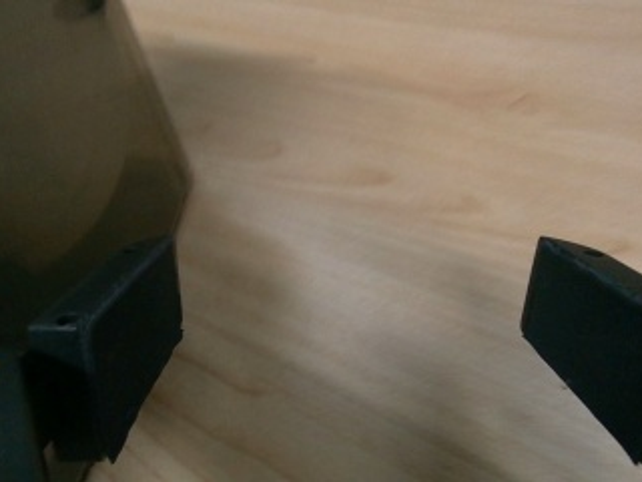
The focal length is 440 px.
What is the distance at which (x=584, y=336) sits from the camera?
0.080 meters

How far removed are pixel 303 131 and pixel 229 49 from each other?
8.7 cm

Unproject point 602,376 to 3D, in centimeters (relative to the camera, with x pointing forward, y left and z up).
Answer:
(7.6, -4.8, -2.3)

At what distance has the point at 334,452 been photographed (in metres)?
0.122

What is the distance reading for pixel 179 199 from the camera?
182mm

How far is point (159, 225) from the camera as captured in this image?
16.6 centimetres

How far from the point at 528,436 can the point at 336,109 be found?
5.87 inches

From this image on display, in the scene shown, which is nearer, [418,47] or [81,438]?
[81,438]

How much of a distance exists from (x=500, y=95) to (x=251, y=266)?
0.130 meters

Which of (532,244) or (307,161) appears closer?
(532,244)

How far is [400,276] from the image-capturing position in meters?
0.150

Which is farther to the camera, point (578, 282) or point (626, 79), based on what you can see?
point (626, 79)

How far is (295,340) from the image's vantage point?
0.142 meters

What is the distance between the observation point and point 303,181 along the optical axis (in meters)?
0.180

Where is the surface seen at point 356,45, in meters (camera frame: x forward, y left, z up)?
(0.228, -0.018, 0.102)

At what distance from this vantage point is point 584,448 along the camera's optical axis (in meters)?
0.115

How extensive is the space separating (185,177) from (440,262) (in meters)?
0.113
